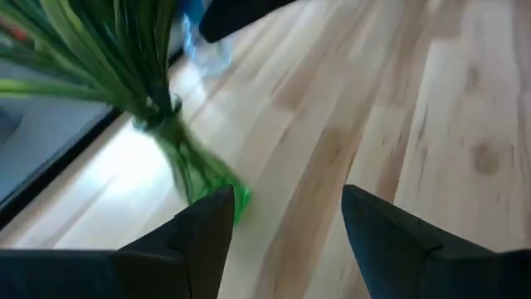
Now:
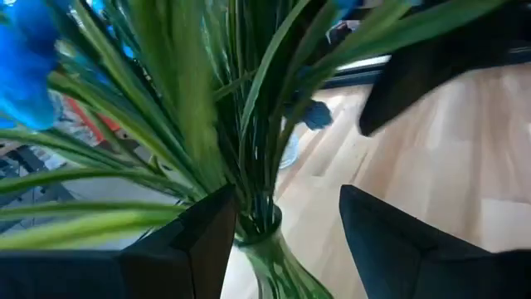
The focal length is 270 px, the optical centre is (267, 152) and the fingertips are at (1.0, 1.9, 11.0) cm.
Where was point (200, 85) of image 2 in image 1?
out of view
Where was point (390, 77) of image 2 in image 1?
out of view
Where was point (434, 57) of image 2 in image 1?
out of view
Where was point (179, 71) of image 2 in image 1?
out of view
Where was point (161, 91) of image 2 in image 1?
out of view
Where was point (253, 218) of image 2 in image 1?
[149, 103]
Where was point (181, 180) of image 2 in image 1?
[75, 69]
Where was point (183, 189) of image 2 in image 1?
[82, 78]
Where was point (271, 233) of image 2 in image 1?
[172, 118]
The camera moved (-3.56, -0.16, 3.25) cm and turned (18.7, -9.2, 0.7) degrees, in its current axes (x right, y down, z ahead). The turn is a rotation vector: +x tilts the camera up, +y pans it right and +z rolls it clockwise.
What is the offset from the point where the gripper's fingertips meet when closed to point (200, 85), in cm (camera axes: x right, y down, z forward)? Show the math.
In image 1: out of view, so can't triangulate
Depth by eye ≈ 11.3 cm
Right of the camera = (x − centre x) × depth ÷ focal length = (200 − 267) × 11.3 ÷ 270 = -2.8 cm
Down from the camera = (y − centre y) × depth ÷ focal length = (85 − 152) × 11.3 ÷ 270 = -2.8 cm
Offset = (right, down, depth) − fingertips = (-2.8, -2.8, 11.3) − (1.0, 1.9, 11.0) = (-3.8, -4.7, 0.3) cm
Between the fingers? no
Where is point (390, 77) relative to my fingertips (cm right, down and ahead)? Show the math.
In image 1: out of view, so can't triangulate
Depth by eye ≈ 10.6 cm
Right of the camera = (x − centre x) × depth ÷ focal length = (390 − 267) × 10.6 ÷ 270 = 4.8 cm
Down from the camera = (y − centre y) × depth ÷ focal length = (77 − 152) × 10.6 ÷ 270 = -2.9 cm
Offset = (right, down, depth) − fingertips = (4.8, -2.9, 10.6) − (1.0, 1.9, 11.0) = (3.8, -4.8, -0.4) cm
Between the fingers? no
